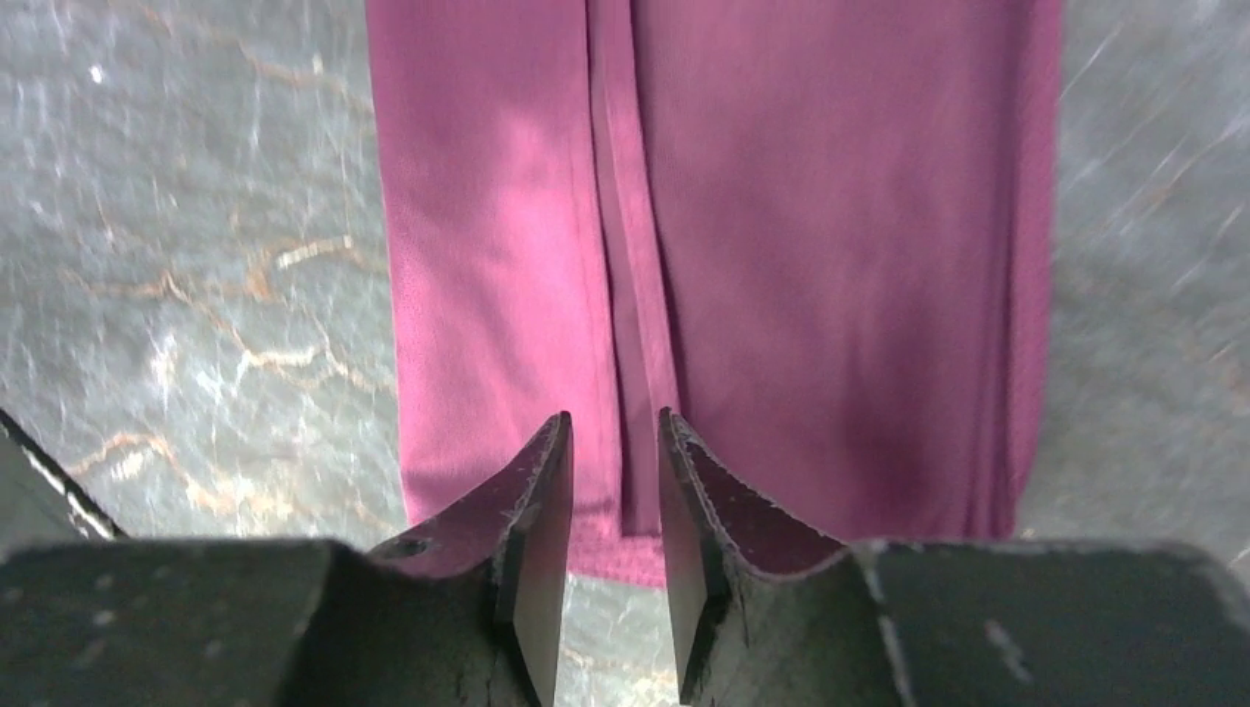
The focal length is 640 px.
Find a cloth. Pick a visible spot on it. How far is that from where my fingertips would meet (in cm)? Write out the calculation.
Where the fingertips would meet: pixel (614, 427), depth ~ 15.0 cm
Cloth: pixel (718, 187), depth ~ 16.3 cm
Ahead = object depth - fingertip depth = 16.3 - 15.0 = 1.3 cm
Right of the fingertips ~ 2.6 cm
Down from the fingertips ~ -6.0 cm
Distance = sqrt(ahead**2 + right**2 + down**2) = sqrt(1.3**2 + 2.6**2 + (-6.0)**2) = 6.7 cm
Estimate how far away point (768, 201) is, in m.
0.160
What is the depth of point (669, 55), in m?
0.162
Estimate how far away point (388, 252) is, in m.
0.195
